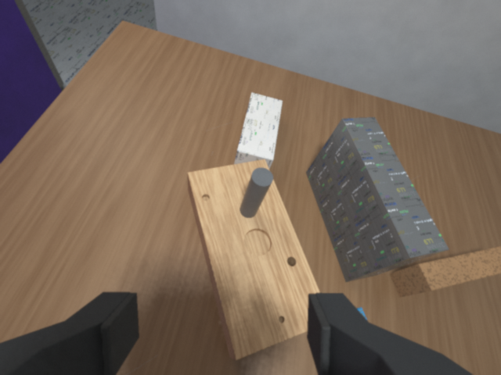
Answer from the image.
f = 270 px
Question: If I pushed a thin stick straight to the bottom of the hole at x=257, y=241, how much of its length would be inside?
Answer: 6 mm.

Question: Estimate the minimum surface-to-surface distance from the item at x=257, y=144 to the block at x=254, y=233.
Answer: 10 mm.

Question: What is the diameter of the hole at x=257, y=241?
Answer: 29 mm.

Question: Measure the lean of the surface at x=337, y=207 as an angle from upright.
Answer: 0°.

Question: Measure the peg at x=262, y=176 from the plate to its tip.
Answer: 69 mm.

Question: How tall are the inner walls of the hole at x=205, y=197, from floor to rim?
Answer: 6 mm.

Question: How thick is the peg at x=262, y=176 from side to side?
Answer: 19 mm.

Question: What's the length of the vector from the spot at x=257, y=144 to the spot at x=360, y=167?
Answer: 135 mm.

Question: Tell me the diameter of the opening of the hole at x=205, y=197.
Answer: 8 mm.

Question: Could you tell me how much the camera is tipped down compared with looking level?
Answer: 59°.

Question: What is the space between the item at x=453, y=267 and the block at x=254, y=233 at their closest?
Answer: 113 mm.

